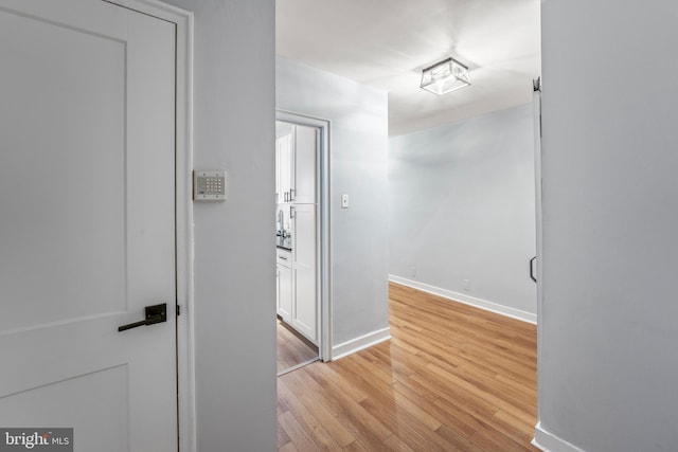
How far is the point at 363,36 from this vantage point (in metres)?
1.97

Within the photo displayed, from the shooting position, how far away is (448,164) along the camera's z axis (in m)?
4.14

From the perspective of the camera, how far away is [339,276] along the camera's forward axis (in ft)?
8.54

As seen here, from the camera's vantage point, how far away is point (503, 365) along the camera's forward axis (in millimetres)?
2422

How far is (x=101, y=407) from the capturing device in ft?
3.18

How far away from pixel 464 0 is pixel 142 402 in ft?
8.02

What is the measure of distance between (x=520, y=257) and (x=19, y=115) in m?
4.12

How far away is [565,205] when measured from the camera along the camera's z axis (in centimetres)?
147

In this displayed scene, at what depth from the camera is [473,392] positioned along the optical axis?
6.80ft

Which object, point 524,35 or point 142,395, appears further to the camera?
point 524,35

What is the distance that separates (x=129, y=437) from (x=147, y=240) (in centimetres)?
69

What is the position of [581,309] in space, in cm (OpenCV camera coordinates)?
(121, 42, 143)

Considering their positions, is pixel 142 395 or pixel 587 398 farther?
pixel 587 398

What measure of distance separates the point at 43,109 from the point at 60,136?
0.08 metres

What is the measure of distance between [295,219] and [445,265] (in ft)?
8.04

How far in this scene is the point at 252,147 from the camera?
4.10 feet

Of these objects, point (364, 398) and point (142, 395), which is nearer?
point (142, 395)

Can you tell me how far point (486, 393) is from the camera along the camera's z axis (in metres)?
2.06

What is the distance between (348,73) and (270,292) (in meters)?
2.06

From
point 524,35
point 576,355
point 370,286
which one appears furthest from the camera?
point 370,286

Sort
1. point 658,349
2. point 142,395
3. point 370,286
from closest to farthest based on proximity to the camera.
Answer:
point 142,395
point 658,349
point 370,286

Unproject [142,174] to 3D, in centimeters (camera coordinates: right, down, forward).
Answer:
(-69, -18, 101)

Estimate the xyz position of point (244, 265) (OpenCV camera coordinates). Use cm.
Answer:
(-41, 17, 124)
